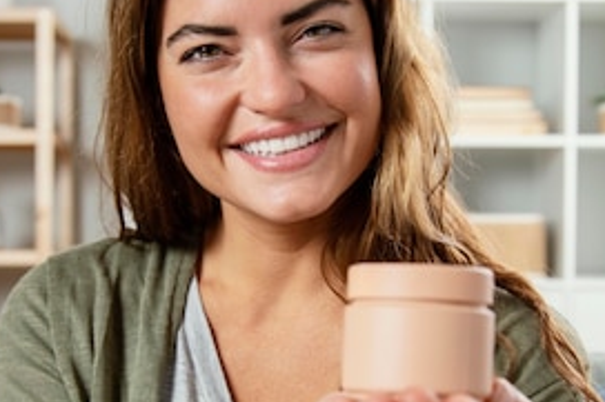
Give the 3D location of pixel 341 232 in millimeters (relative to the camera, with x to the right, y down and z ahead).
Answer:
(40, 32, 1343)

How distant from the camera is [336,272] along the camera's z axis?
4.33 feet

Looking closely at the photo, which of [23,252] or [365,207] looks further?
[23,252]

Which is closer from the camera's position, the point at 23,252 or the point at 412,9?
the point at 412,9

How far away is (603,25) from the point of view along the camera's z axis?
164 inches

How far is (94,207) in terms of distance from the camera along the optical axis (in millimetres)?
4204

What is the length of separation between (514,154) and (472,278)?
343 centimetres

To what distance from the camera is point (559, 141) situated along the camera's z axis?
377 centimetres

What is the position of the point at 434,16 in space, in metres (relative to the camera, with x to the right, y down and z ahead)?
(0.39, -0.55, 3.91)

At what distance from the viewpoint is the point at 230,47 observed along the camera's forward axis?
48.6 inches

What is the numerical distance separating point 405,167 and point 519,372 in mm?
225

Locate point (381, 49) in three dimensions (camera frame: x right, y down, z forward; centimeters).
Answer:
(8, -15, 132)

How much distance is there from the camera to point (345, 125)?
4.03ft

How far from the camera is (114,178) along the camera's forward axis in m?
1.42

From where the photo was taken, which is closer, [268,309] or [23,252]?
[268,309]

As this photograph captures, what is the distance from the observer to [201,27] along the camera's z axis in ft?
4.04

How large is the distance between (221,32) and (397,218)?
0.81ft

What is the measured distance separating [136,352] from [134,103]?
0.87ft

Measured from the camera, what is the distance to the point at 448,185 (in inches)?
55.8

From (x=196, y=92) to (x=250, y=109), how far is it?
0.06 metres

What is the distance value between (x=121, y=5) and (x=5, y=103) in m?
2.60
